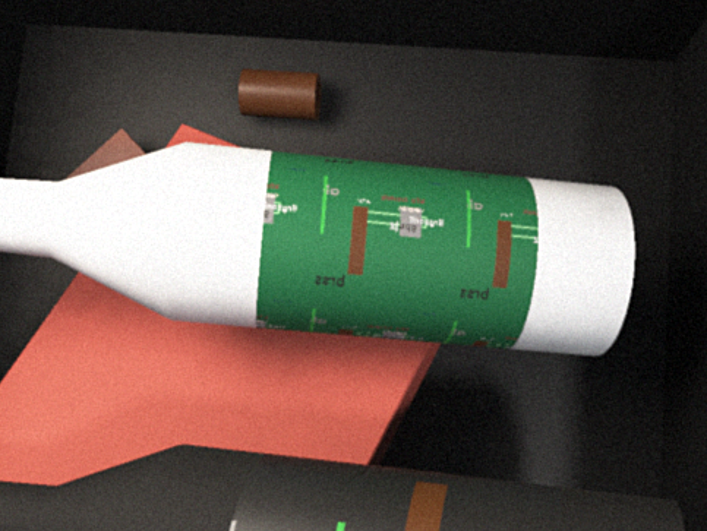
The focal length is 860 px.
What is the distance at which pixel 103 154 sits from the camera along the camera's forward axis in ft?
1.574

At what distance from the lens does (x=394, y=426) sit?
0.396 m

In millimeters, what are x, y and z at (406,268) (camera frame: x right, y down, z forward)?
(21, 1, 339)

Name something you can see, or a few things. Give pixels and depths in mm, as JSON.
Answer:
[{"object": "cylinder", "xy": [280, 94], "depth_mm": 477}]

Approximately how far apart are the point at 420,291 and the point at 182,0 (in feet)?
0.770

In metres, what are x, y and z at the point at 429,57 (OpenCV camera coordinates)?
(0.044, -0.121, 0.501)

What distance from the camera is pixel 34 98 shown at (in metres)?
0.515

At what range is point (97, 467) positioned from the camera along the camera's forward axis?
1.282ft

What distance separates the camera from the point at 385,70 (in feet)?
1.647

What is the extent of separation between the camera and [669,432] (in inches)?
17.44

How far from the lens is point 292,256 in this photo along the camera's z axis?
13.24 inches

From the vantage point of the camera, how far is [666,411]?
451 millimetres
